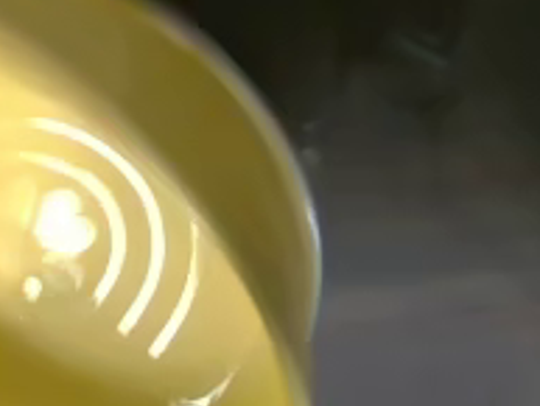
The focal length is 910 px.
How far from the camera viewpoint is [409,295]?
23.2 cm

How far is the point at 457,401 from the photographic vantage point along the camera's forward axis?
0.24 m

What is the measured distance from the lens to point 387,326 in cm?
23.6

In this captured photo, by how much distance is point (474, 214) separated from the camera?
0.727 feet

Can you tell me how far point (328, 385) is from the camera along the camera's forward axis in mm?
246

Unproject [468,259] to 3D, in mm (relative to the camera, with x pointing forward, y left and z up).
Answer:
(227, -50, -14)

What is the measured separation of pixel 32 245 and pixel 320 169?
0.229 ft

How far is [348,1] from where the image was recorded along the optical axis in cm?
20.4

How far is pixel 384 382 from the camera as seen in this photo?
24.4cm

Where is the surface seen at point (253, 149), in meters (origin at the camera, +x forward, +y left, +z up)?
(0.161, 0.003, 0.009)

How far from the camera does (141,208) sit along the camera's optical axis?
0.20 meters

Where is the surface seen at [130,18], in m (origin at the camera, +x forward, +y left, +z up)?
(0.154, 0.024, 0.031)

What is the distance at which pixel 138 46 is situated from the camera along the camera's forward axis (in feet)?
0.51
